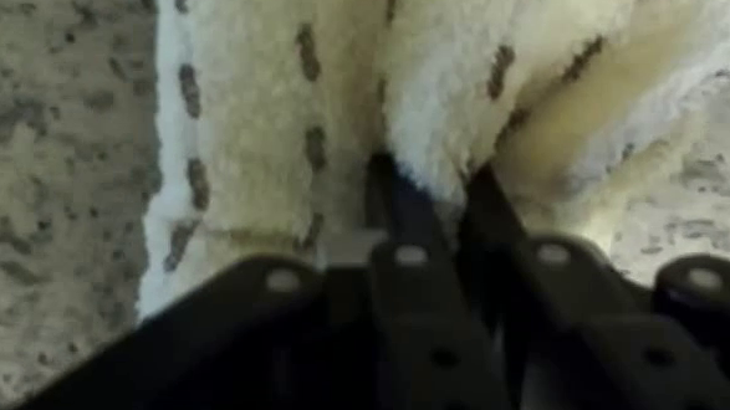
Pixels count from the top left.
sensor-to-pixel (265, 261) distance:
12.3 centimeters
pixel (243, 145) compared to pixel (71, 327), nearer:
pixel (243, 145)
point-to-point distance pixel (265, 261)–pixel (281, 11):
4.7 centimeters
pixel (6, 142) depth from viewpoint:
17.8 centimeters
pixel (323, 184) depth estimate:
15.6 centimeters
pixel (362, 90) z-depth:
15.3 centimeters
pixel (281, 11) depth:
14.8 centimeters
